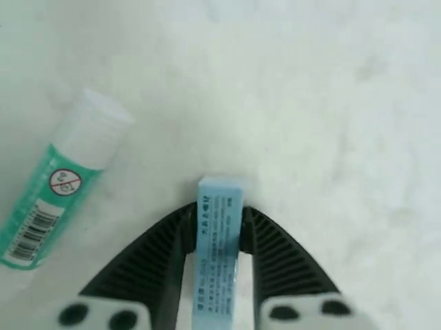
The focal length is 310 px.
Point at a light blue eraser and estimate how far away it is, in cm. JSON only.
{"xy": [217, 255], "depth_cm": 12.0}
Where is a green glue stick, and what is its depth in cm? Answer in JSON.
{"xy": [56, 193], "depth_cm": 10.2}
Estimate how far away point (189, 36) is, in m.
0.108
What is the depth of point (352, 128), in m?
0.113
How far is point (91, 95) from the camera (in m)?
0.109
